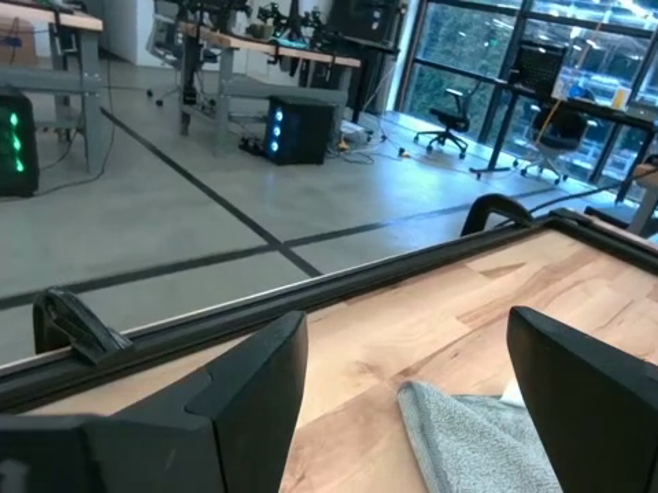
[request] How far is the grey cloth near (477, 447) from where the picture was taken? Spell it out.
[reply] two hundred seventy millimetres
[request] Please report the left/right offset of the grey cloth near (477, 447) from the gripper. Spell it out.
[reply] right fifty-eight millimetres
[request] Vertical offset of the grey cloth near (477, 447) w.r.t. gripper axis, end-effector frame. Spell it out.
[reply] down one hundred forty-nine millimetres
